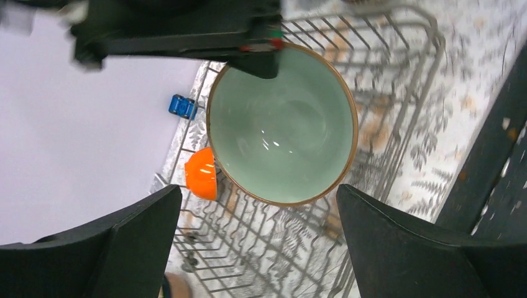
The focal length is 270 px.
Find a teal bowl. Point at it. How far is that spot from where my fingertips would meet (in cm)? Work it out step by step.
Where the fingertips would meet: at (260, 185), depth ≈ 14.9 cm
Teal bowl: at (282, 125), depth ≈ 23.1 cm
Ahead = object depth − fingertip depth = 23.1 − 14.9 = 8.2 cm
Right of the fingertips ≈ 1.7 cm
Down from the fingertips ≈ -4.1 cm
Distance = √(ahead² + right² + down²) = √(8.2² + 1.7² + (-4.1)²) = 9.3 cm
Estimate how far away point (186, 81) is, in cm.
80.1
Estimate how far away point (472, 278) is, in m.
0.06
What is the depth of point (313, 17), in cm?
50.0
